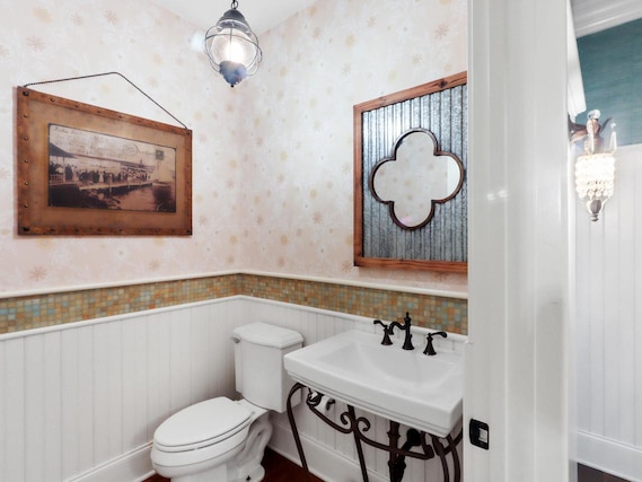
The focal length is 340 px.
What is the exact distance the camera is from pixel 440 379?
1214 mm

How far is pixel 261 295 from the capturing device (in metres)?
2.22

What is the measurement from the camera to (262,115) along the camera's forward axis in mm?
2197

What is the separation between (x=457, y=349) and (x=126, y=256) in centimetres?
172

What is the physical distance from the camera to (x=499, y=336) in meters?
0.53

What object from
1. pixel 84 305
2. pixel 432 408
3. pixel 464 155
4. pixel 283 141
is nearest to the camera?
pixel 432 408

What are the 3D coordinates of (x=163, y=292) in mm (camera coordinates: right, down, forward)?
(-904, 298, 1964)

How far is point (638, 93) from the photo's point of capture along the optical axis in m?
1.61

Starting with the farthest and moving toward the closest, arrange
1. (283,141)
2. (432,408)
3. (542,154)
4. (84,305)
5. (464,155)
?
(283,141) → (84,305) → (464,155) → (432,408) → (542,154)

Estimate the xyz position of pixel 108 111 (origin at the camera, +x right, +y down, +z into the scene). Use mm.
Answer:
(-1086, -667, 1766)

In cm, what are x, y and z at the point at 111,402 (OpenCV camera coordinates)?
(-107, 82, 175)

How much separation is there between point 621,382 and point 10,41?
3.40m

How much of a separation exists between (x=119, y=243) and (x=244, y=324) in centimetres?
93

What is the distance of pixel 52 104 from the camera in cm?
160

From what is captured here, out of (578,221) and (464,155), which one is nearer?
(464,155)

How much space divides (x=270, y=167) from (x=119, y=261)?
3.28 feet

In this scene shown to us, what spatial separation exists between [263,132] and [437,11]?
1195 millimetres

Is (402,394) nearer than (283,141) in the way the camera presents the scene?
Yes

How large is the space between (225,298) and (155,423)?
78cm

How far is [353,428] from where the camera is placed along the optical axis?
52.4 inches

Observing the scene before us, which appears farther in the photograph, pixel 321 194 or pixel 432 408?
pixel 321 194

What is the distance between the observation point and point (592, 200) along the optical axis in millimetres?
1698

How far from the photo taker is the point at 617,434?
179 cm
